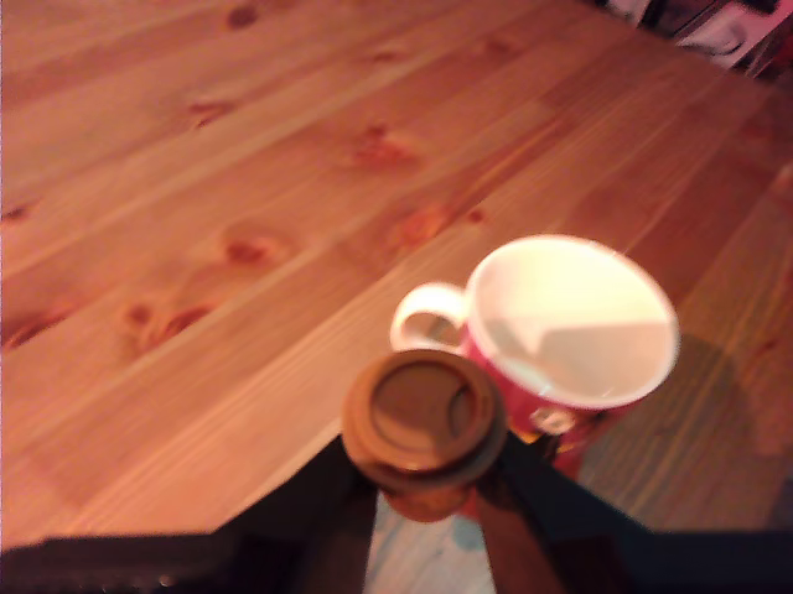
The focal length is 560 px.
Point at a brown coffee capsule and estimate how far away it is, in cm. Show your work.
Location: (423, 417)
Endpoints: (368, 477), (484, 374)
Span in pixels = √((484 - 368)² + (477 - 374)²) = 155 px
Actual span ≈ 2.9 cm
Distance from the camera = focal length · actual span / span in pixels = 560 · 2.9 / 155 = 10.5 cm
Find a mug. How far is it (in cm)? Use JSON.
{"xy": [571, 328], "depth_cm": 24.2}
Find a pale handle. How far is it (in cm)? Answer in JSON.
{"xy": [441, 300], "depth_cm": 23.0}
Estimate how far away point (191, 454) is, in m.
0.26
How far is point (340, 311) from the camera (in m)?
0.32
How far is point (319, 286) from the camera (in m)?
0.33
